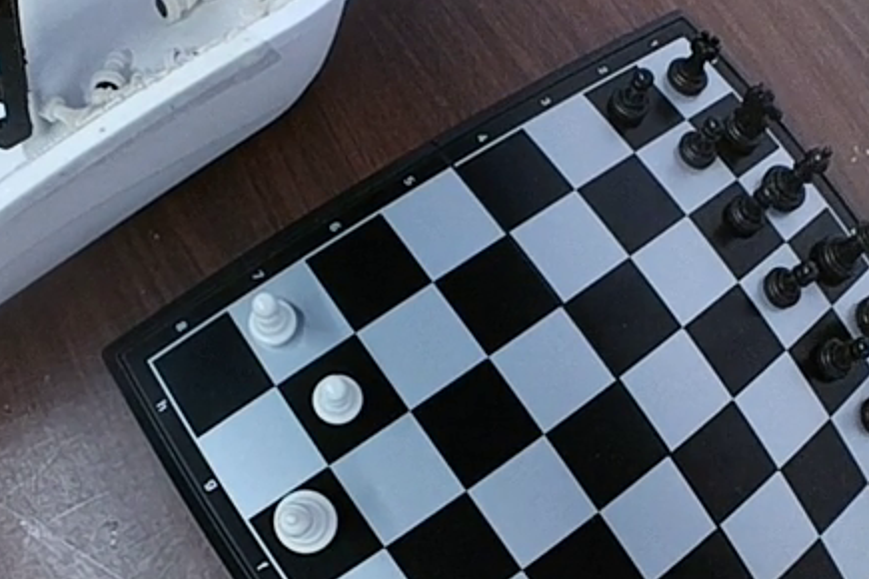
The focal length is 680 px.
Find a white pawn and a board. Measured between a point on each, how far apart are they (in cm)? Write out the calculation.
White pawn: pixel (304, 516), depth ≈ 20.5 cm
Board: pixel (614, 516), depth ≈ 21.1 cm
Offset in the image plane ≈ 10.0 cm
Depth offset = 21.1 − 20.5 = 0.6 cm
Distance = √(offset in the image plane² + depth offset²) = √(10.0² + 0.6²) = 10.0 cm
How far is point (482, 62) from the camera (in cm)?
26.7
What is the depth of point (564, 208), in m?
0.235
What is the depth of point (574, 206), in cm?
23.5
